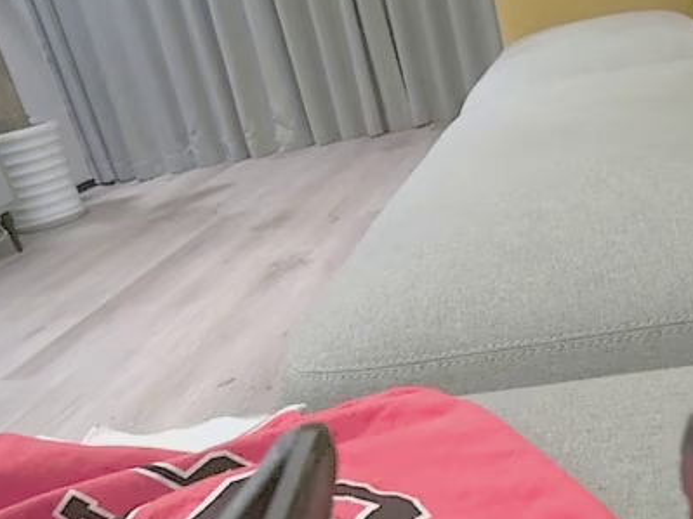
how far away is the spot at (511, 476) from the camera in this shot
Give it in metres.
0.28 m
Find how much deeper the spot at (358, 144) is than the spot at (209, 375) in this image. Give it in metres.
2.01 m
Give me the range from the camera to the spot at (572, 313). Give it in metres.
0.57 m
Compute the norm of the vector from the spot at (511, 476) to the spot at (572, 313). Give it in metres.
0.31 m
Which is the far one, the spot at (280, 512) or the spot at (292, 87)?
The spot at (292, 87)
what is distance of the spot at (574, 2) to the camera
Give it in metres.
2.69 m
Give me the direct distance from the spot at (358, 144) to the spot at (292, 87). Give it in metres.
0.44 m
